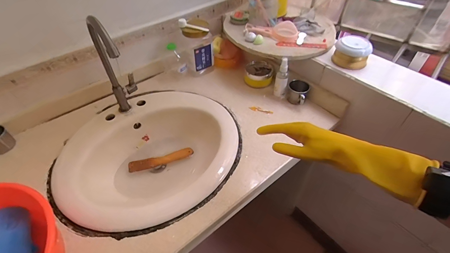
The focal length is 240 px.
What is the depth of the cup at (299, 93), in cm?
79.5
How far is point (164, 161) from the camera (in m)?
0.76
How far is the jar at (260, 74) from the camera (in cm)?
88.1
